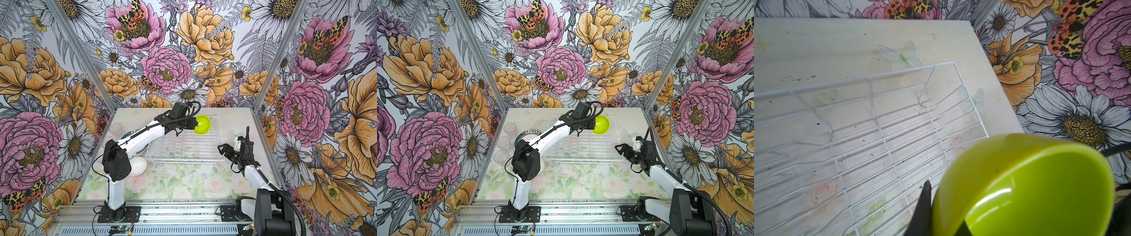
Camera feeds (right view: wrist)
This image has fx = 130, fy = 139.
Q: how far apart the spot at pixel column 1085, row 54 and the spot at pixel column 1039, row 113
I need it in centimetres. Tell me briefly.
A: Looks like 20.5 cm.
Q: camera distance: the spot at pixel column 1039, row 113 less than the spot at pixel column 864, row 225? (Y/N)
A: N
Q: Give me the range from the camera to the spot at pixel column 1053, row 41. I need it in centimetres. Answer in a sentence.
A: I'd say 41.1 cm.
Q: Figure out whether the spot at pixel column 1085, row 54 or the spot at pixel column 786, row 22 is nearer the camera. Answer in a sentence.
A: That would be the spot at pixel column 786, row 22.
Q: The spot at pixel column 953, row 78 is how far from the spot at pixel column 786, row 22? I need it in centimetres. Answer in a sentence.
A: I'd say 38.6 cm.
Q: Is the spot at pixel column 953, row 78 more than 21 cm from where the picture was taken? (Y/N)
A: Y
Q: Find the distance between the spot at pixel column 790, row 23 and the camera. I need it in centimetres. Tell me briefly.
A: Roughly 26.3 cm from the viewpoint.
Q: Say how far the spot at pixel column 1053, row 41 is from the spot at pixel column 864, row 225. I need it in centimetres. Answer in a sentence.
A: I get 65.1 cm.
